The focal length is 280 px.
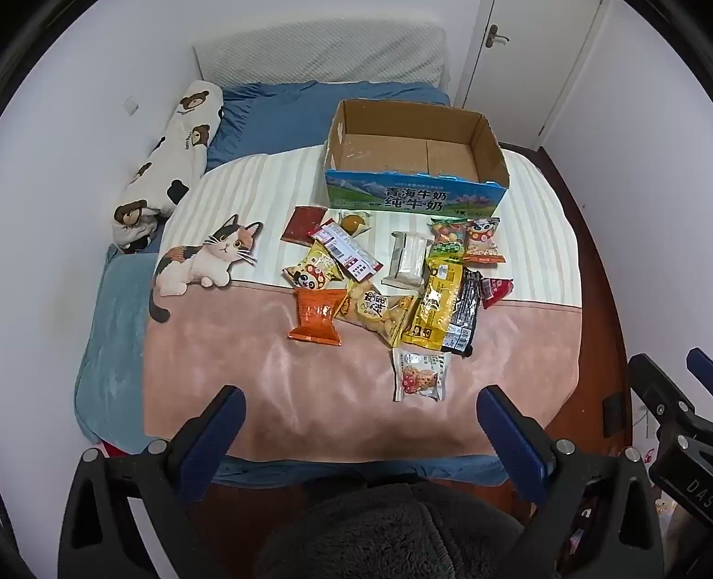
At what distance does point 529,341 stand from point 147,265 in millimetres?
907

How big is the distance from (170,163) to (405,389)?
1.125 metres

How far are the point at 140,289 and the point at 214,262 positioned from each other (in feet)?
1.418

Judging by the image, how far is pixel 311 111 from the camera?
1148 mm

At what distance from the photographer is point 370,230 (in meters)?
0.425

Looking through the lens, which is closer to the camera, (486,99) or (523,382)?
(523,382)

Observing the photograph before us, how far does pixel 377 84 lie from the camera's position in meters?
1.292

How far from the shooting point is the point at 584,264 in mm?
1345

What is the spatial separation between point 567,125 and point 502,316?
2181 millimetres

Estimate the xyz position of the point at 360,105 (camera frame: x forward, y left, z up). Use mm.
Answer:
(500, -8, 388)

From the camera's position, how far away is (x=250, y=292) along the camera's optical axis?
0.385m

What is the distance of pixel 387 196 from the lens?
42.3 cm

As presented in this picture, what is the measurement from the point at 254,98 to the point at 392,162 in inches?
49.73

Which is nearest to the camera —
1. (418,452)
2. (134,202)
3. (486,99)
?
(418,452)

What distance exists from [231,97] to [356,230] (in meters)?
1.465

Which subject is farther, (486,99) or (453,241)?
(486,99)

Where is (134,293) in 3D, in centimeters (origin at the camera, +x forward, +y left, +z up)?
(59.8, 61.2, -0.1)

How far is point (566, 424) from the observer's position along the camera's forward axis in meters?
0.958

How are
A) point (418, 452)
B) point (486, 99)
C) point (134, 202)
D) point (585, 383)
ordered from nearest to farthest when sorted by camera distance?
point (418, 452) < point (134, 202) < point (585, 383) < point (486, 99)

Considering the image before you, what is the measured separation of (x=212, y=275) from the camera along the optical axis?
15.12 inches

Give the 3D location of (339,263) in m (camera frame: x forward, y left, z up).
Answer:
(0.400, 0.024, 0.038)

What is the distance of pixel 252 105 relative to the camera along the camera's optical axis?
3.898 ft

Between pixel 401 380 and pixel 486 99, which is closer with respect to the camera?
pixel 401 380
